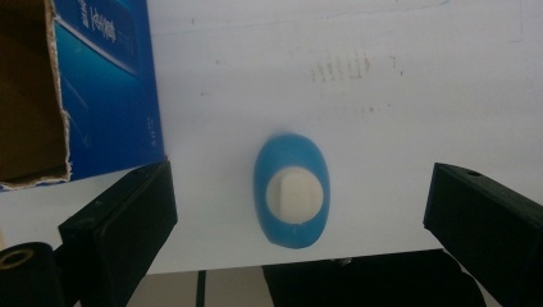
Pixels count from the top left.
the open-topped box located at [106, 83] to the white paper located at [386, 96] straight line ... 29.5cm
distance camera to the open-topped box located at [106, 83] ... 22.3cm
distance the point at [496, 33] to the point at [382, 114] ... 18.4cm
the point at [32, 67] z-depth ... 25.6cm
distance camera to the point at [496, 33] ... 35.2cm
